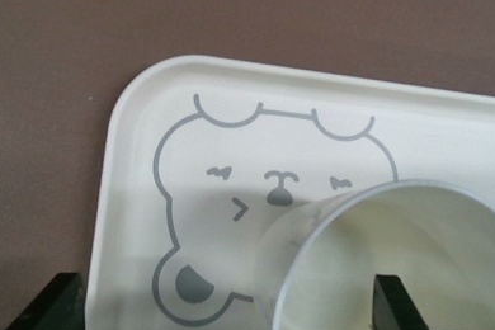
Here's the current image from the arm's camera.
Question: To make more packing room between the gripper and the cup at (467, 272), which direction should the cup at (467, 272) be pushed, as seen from the camera, left or right?
Answer: Right.

Question: Suppose a hand presses on the camera-view right side of the cup at (467, 272) and shoves it sideways; will the cup at (467, 272) go away from the gripper or toward the gripper?
Answer: Toward the gripper.

